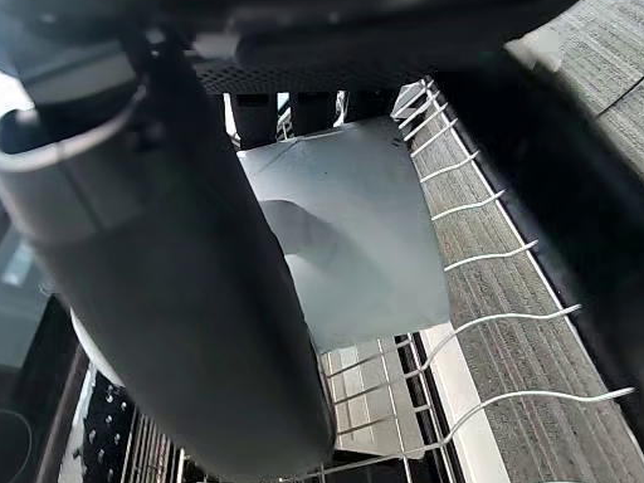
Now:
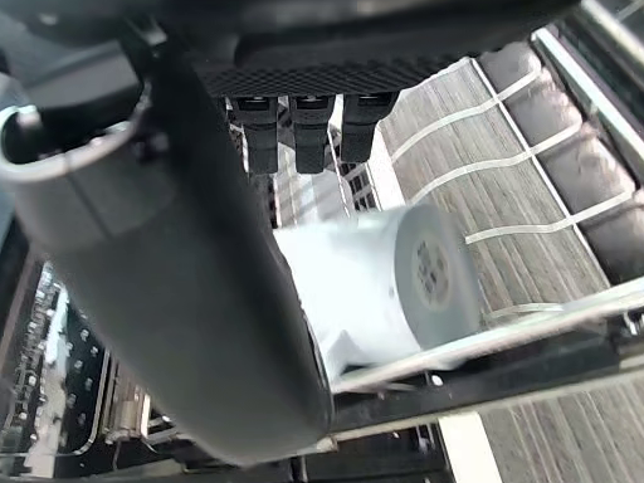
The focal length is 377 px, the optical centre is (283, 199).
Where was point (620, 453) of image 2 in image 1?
out of view
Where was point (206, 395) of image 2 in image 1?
on the gripper
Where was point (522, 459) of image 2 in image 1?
out of view
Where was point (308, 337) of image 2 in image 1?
on the gripper
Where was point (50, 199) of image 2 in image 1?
on the gripper
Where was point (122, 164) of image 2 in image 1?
on the gripper
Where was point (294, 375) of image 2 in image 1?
on the gripper
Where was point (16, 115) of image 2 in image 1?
on the gripper
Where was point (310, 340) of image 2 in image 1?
on the gripper
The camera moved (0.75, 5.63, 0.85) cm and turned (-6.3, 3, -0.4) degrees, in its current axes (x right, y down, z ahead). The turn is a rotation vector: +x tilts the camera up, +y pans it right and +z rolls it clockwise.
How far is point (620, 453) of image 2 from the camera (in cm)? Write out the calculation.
In image 1: out of view, so can't triangulate
Estimated depth ≈ 42.4 cm
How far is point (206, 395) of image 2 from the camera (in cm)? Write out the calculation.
In image 1: it moves with the camera, so can't triangulate
Estimated depth ≈ 6.2 cm
